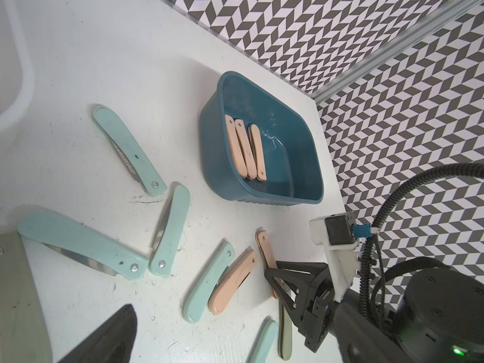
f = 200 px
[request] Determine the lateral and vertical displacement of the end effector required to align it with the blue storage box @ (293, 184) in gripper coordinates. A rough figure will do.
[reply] Move 14 centimeters right and 9 centimeters down.
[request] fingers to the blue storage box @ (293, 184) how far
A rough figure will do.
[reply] Around 38 centimeters, I'd say.
